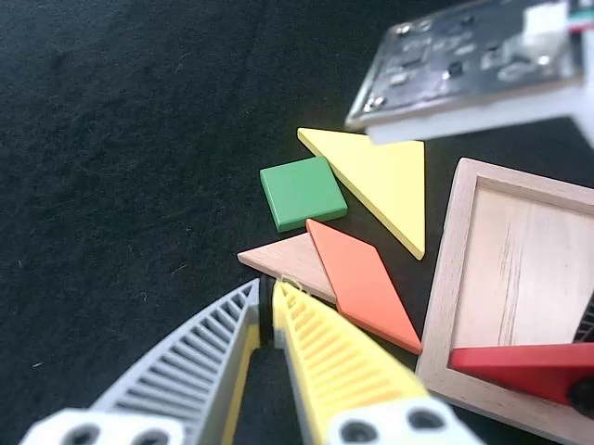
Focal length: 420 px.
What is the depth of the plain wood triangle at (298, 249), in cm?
20.1
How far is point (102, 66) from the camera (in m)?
0.264
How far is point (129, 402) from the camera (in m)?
0.081
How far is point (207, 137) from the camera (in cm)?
23.1
